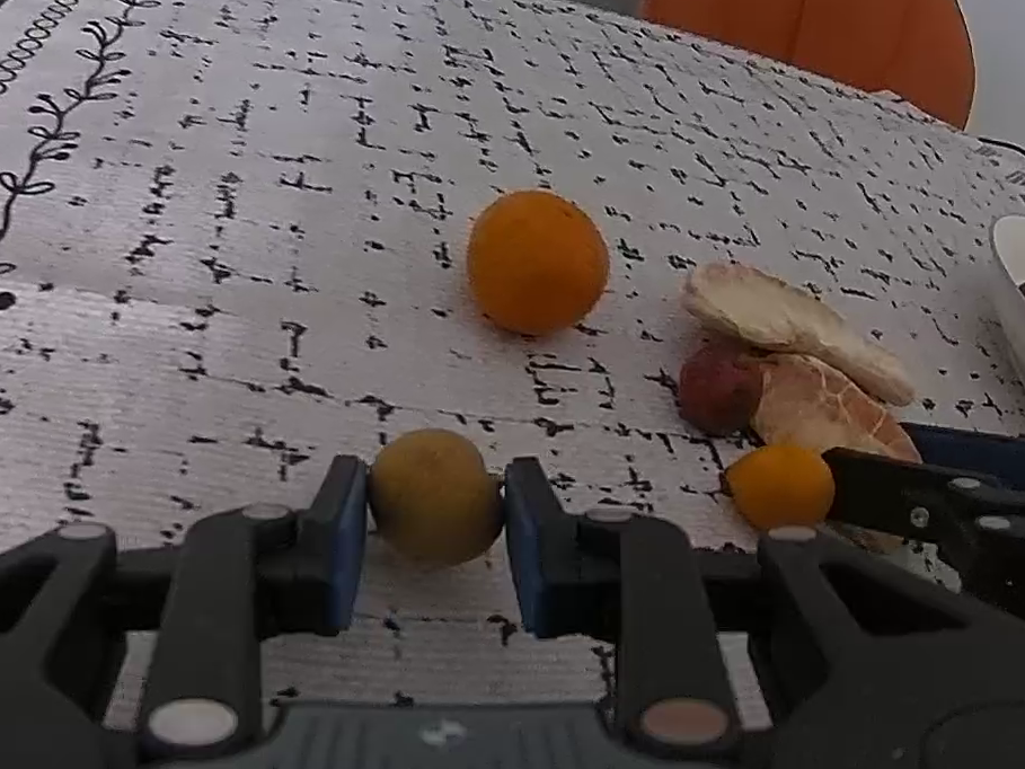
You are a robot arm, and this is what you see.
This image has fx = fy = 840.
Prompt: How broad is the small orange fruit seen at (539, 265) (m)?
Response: around 0.039m

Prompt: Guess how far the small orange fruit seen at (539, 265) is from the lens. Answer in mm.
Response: around 224mm

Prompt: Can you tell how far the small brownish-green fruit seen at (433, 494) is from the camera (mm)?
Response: around 140mm

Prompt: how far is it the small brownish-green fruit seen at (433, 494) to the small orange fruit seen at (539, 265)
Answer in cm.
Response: around 9.6cm

